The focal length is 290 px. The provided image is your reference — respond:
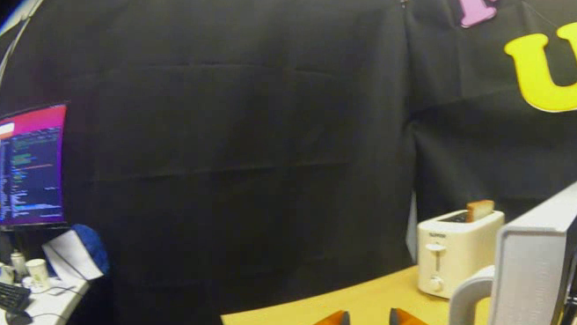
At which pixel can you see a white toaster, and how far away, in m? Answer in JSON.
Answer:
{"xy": [456, 251], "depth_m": 0.408}

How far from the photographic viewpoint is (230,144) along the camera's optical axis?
88.7 cm

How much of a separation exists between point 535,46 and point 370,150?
0.696 metres

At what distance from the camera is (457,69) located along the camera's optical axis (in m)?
0.848

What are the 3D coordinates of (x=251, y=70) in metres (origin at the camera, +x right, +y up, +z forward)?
(-0.142, 0.350, 0.929)

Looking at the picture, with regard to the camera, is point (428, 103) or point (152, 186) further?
point (428, 103)

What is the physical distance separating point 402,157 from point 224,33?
33.06 inches

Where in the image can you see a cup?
(38,272)

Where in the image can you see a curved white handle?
(465, 303)

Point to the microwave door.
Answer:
[534, 284]

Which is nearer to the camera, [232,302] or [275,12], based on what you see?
[232,302]

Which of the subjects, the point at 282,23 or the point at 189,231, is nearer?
the point at 189,231

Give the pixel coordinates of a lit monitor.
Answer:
(19,166)

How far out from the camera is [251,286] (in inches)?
33.11

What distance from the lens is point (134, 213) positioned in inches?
31.09

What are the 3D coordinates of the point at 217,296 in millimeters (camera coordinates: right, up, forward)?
(-255, -463, 812)

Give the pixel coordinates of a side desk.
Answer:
(34, 315)

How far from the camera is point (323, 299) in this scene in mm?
503

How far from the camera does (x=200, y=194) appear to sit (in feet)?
2.777

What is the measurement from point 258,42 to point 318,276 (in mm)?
946

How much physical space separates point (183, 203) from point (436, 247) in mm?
705

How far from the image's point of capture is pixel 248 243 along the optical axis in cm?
85.9

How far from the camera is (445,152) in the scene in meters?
0.893
